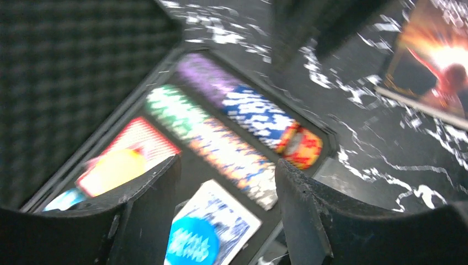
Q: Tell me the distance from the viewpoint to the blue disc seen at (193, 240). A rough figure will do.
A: 21 centimeters.
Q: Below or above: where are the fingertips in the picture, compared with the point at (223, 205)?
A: Above.
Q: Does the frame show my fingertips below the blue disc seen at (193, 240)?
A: No.
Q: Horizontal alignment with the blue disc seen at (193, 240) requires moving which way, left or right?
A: Left.
